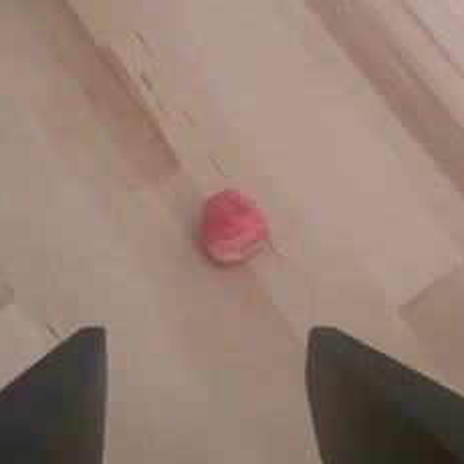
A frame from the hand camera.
Estimate the red toy fruit @ (233, 224)'s real width, not how big it looks in the image. Report lengths in millimetres. Leave out the unit.
28
Tell me the distance from the camera to the red toy fruit @ (233, 224). Report lengths in millimetres. Leave out the unit.
271
